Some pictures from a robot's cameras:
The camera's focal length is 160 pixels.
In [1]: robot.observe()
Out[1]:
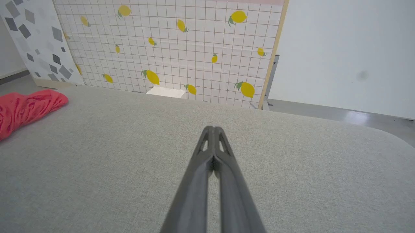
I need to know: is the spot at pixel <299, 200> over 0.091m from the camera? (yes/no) Yes.
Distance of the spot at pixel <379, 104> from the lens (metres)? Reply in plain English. Roughly 0.976m from the viewpoint.
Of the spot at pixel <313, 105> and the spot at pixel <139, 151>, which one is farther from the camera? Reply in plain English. Looks like the spot at pixel <313, 105>.
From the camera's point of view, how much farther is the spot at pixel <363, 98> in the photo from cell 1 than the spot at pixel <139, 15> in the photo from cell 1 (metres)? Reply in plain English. It's 0.141m farther away.
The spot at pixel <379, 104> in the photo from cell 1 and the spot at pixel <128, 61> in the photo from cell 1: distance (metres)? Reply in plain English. Roughly 1.629m in a straight line.
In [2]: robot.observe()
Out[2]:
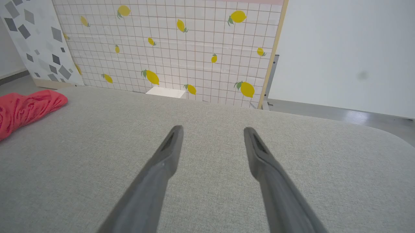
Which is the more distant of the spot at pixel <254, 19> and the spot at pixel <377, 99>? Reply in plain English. The spot at pixel <377, 99> is more distant.
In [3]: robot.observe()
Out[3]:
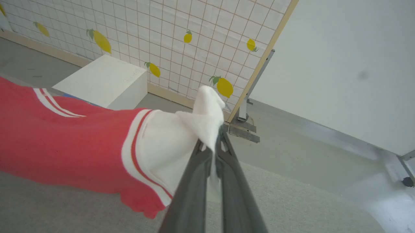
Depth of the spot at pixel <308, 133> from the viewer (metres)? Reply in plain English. It's 1.011m away.
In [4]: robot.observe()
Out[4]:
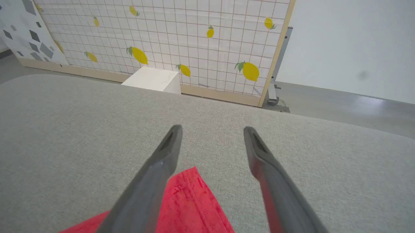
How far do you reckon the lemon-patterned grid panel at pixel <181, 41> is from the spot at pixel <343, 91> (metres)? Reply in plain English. approx 0.942m
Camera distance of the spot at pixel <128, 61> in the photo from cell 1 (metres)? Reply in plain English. Roughly 1.002m.
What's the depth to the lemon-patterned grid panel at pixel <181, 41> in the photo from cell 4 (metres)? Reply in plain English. Depth: 0.765m.
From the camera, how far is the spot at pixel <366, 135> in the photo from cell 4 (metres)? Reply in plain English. It's 0.281m away.
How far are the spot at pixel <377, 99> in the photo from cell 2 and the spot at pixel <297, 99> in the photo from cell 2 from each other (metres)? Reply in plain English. My estimate is 0.476m.
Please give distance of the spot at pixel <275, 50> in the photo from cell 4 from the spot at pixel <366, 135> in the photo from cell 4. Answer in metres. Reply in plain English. They're about 0.511m apart.
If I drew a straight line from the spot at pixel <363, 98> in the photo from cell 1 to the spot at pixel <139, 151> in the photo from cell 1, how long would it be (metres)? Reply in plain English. roughly 1.326m
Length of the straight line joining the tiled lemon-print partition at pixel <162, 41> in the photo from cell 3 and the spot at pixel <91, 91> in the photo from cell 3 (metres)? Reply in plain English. It's about 0.338m.
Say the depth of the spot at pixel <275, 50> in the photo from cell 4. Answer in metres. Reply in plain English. Its depth is about 0.682m.
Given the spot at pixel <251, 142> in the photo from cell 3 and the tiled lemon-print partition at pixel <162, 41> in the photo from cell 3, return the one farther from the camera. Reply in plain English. The spot at pixel <251, 142> in the photo from cell 3, I'd say.
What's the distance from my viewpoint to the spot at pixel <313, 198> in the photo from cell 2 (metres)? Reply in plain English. Looks like 0.227m.
